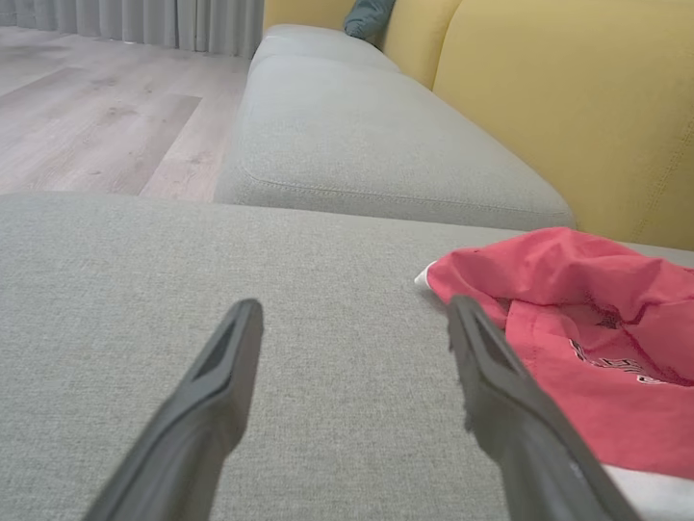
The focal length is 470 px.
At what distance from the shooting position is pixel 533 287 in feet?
1.027

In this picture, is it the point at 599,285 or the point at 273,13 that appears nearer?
the point at 599,285

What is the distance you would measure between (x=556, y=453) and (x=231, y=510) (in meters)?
0.174

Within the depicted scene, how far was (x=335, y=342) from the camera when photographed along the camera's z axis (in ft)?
0.967

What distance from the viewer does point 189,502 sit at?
64mm

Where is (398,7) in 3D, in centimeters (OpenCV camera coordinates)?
(23.8, -116.3, 216.3)

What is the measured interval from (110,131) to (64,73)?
0.940 m

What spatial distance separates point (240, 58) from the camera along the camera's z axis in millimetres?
3511

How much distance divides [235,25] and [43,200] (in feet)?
11.415

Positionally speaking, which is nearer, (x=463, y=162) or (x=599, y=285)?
(x=599, y=285)

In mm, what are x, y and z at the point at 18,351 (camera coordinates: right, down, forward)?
(-182, 50, 257)

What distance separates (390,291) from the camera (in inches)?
13.86

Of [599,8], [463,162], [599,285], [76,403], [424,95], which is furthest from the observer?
[424,95]

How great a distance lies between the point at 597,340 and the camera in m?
0.303

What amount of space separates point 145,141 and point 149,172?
300 mm

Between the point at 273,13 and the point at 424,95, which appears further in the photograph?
the point at 273,13

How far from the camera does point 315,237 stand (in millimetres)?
422

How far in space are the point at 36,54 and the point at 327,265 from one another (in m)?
2.992

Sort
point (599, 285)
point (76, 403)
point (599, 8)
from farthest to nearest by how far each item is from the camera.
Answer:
point (599, 8) > point (599, 285) > point (76, 403)

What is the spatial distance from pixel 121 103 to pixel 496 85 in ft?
5.208

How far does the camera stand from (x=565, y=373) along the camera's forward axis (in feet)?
0.864

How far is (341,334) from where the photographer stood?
0.302m

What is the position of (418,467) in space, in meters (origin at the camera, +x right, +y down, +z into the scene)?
(0.035, 0.102, 0.228)
